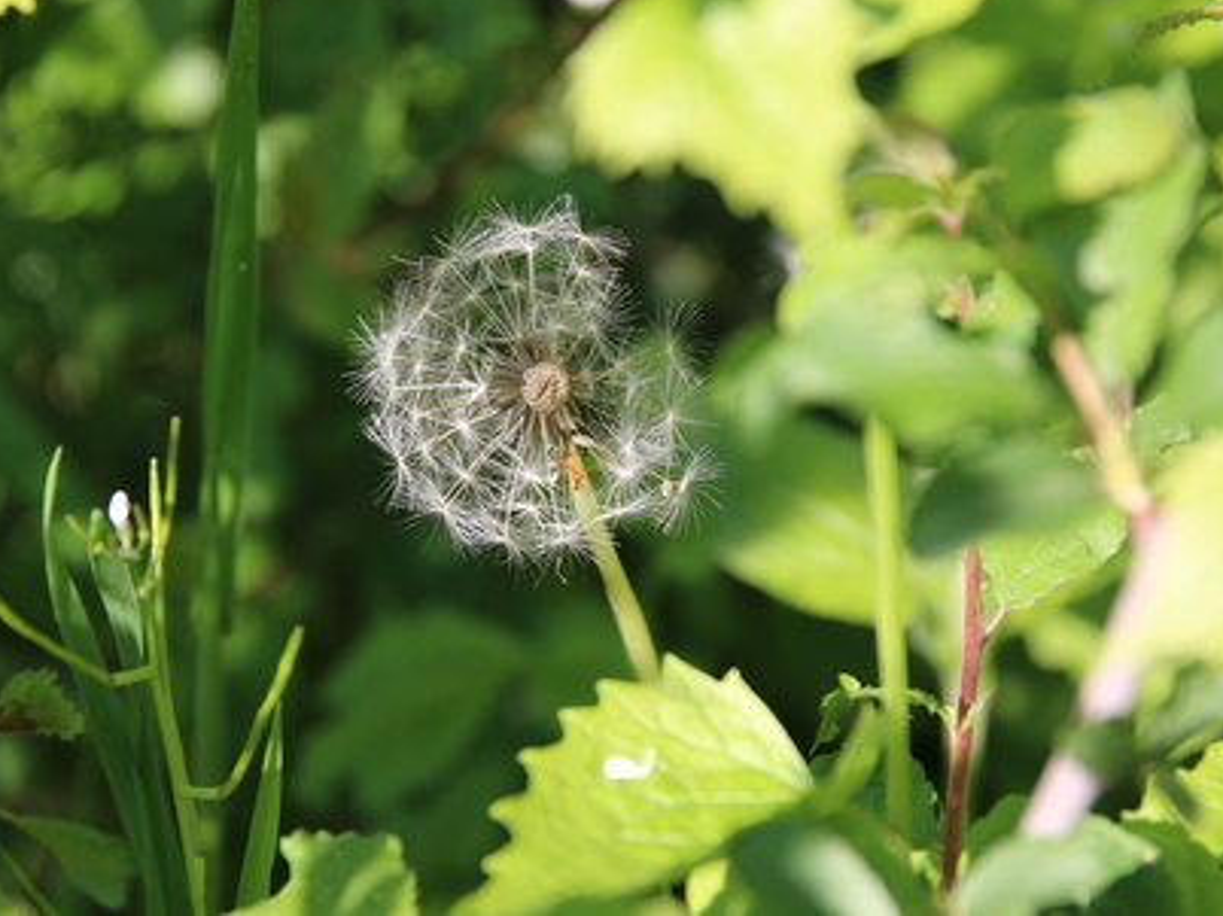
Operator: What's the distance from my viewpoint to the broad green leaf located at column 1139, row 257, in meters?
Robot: 0.272 m
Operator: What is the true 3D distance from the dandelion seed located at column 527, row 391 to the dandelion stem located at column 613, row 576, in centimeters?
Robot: 2.8 cm
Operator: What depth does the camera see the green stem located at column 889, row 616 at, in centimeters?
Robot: 31.5 cm
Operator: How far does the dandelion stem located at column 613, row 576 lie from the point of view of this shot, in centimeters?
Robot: 35.0 cm
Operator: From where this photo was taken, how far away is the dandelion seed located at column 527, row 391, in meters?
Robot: 0.358 m
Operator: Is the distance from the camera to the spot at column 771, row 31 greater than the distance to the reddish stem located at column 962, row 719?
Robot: yes
